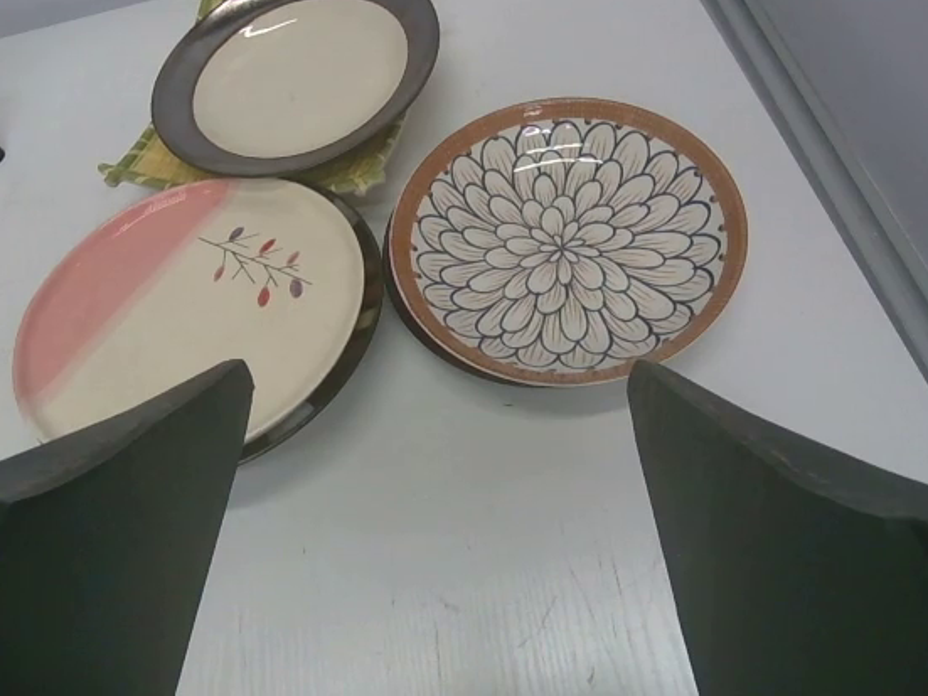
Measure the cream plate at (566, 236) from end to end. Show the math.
Physical size ≈ 19.9 cm
Edge pixels: (389, 242), (745, 242)
Size in pixels = 745 - 389 = 356 px
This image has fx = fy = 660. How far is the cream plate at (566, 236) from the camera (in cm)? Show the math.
Distance from the camera = focal length · physical size / size in pixels = 660 · 19.9 / 356 = 36.9 cm
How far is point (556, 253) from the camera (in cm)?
40.0
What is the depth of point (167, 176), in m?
0.48
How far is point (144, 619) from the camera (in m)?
0.10
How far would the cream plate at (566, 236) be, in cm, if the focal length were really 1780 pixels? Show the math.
Distance from the camera = focal length · physical size / size in pixels = 1780 · 19.9 / 356 = 99.5 cm
